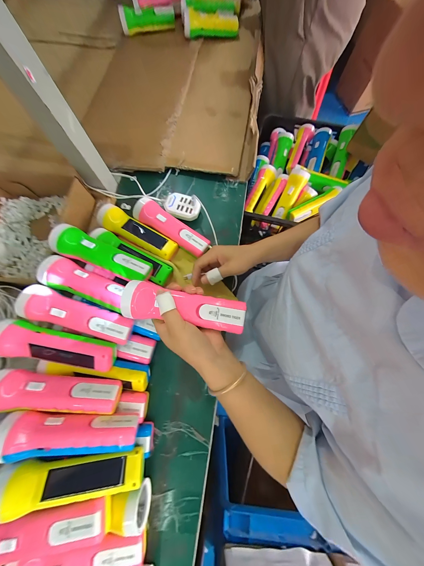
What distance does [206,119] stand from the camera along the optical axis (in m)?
0.509

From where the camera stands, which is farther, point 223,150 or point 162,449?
point 223,150

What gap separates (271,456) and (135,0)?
46.33 inches

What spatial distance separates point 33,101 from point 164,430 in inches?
20.65

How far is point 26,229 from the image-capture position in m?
0.402

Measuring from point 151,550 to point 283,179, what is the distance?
79.7 cm

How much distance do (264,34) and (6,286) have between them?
0.864 metres

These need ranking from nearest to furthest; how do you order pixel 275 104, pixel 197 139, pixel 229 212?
pixel 229 212 → pixel 197 139 → pixel 275 104

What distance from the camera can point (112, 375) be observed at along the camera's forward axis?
0.993 ft

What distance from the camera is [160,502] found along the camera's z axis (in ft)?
0.962

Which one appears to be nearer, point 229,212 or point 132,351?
point 132,351

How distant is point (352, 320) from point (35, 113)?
0.490m

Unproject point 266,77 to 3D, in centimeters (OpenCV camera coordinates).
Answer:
(15.5, -58.9, 55.9)

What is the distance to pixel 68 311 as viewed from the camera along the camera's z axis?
29.2cm

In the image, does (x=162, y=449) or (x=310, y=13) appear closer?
(x=162, y=449)

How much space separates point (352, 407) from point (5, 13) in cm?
53.0

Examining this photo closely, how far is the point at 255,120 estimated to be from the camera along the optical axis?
1.498 ft

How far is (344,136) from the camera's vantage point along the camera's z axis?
0.586 meters

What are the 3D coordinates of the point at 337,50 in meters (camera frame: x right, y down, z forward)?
(0.345, -0.639, 0.537)

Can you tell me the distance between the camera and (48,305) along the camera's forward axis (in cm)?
28.9

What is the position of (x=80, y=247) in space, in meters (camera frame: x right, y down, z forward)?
(-0.214, -0.057, 0.317)

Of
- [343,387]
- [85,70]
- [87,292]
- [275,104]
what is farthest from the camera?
[85,70]

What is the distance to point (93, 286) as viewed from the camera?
309 mm
